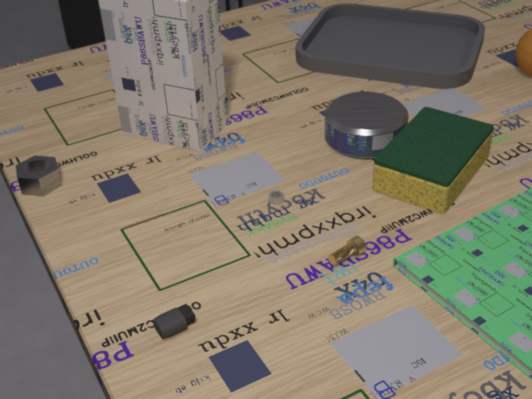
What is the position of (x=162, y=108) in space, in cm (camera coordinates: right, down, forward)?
(-10.5, -9.3, 75.2)

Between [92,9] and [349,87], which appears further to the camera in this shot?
[92,9]

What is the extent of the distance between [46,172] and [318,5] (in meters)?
0.521

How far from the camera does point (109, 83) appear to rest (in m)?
0.893

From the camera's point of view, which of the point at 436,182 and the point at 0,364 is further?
the point at 0,364

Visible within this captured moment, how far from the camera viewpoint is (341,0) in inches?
42.26

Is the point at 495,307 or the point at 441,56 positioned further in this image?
the point at 441,56

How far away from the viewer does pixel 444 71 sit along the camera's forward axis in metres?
0.847

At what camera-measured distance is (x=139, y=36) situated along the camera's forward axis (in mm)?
711

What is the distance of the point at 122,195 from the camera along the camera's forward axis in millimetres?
708

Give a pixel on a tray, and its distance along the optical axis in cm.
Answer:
[392, 45], 94.2 cm

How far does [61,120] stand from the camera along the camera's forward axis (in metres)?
0.827

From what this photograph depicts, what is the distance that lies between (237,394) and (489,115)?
1.479 feet

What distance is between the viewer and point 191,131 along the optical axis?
0.753 meters

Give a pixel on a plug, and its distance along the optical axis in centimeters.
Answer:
(174,321), 55.5 centimeters

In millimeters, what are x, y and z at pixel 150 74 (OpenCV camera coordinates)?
(-115, -124, 733)

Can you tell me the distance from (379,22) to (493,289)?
20.77 inches

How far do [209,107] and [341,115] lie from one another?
0.442 feet

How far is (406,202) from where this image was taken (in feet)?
2.242
